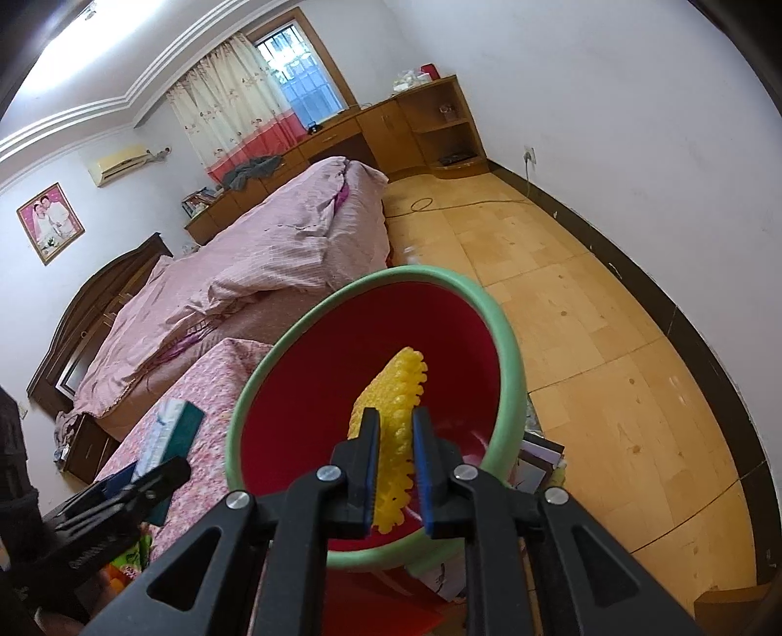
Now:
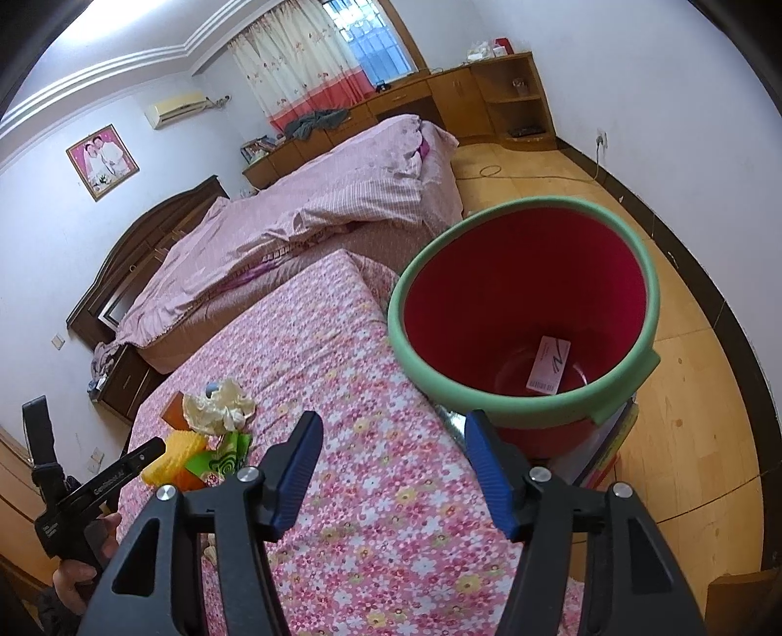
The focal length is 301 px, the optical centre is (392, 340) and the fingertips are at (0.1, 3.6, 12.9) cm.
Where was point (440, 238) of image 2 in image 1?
[299, 323]
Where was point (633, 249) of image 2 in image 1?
[485, 322]
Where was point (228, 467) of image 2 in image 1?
[137, 562]
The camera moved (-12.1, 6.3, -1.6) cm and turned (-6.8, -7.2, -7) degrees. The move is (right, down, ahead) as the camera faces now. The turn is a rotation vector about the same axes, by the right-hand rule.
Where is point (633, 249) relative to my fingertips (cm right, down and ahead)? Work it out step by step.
Same point in image 1: (485, 322)
Lens distortion: too large to triangulate
Depth ≈ 18.8 cm
Right of the camera ≈ 20.8 cm
Down from the camera ≈ -7.8 cm
Offset = (right, down, depth) - fingertips = (20.8, -7.8, 18.8) - (0.1, 3.6, 12.9) = (20.7, -11.4, 5.9) cm
Between the fingers? no
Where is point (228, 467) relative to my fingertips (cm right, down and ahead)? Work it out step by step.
Same point in image 1: (137, 562)
Lens distortion: too large to triangulate
Depth ≈ 23.9 cm
Right of the camera ≈ -15.7 cm
Down from the camera ≈ 12.2 cm
Offset = (right, down, depth) - fingertips = (-15.7, 12.2, 23.9) - (0.1, 3.6, 12.9) = (-15.8, 8.6, 11.0) cm
Between the fingers? no
